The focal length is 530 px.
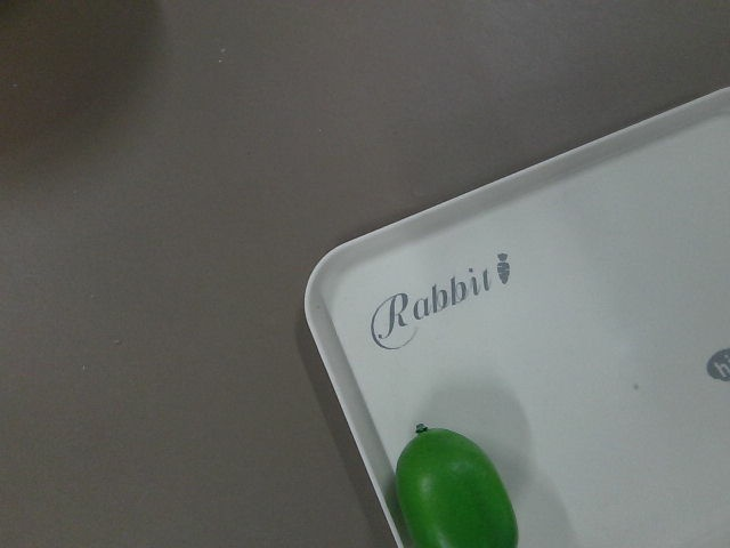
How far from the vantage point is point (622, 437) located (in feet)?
0.919

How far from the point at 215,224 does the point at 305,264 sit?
0.058 meters

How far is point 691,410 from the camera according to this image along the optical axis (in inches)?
11.14

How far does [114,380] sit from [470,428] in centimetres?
19.4

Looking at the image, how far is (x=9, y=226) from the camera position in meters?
0.306

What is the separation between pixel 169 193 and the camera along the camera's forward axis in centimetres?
31.0

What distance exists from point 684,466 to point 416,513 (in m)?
0.150

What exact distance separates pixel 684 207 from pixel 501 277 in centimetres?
11.6

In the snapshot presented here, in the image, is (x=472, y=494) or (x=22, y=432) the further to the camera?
(x=22, y=432)

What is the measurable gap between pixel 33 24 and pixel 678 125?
0.402 m

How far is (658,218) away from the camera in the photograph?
305mm

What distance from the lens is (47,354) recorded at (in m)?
0.291

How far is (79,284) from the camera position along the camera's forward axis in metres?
0.299

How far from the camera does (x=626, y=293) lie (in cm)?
29.6

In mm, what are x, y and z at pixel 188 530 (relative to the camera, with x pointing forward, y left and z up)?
(273, 91, -130)

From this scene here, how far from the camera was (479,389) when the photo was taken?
28.5 centimetres

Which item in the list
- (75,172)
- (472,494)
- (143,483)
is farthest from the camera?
(75,172)

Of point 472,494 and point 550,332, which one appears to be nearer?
point 472,494

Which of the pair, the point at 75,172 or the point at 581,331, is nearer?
the point at 581,331

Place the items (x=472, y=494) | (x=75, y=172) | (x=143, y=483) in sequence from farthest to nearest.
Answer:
(x=75, y=172) > (x=143, y=483) > (x=472, y=494)

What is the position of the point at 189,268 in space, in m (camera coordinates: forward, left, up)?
(0.301, 0.099, 0.005)

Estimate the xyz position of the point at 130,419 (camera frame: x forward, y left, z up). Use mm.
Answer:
(284, 126, -76)

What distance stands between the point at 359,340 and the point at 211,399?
0.086 metres
